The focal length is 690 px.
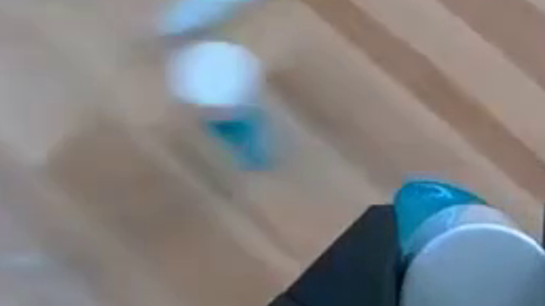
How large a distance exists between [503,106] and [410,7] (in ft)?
0.214

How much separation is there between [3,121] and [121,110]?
0.050 metres

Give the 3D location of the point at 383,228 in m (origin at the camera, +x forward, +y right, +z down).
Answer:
(0.094, 0.015, 0.010)

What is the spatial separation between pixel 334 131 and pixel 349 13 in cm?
5.8

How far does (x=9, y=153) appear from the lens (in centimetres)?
32.4

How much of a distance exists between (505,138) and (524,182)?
0.022m

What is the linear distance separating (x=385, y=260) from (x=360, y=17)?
0.827 feet

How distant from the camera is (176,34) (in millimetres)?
326

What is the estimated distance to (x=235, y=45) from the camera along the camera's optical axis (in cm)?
32.5

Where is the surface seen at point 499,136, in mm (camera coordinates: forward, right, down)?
(305, 105, -7)

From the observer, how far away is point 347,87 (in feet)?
1.037

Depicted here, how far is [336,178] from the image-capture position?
0.309 metres

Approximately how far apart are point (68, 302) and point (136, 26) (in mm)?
124

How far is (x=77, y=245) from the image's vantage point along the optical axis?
314mm

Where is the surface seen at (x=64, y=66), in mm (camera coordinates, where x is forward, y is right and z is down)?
(330, -91, -40)

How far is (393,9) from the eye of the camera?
321mm

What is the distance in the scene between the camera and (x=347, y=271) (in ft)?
0.265

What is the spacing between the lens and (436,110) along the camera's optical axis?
0.310 m
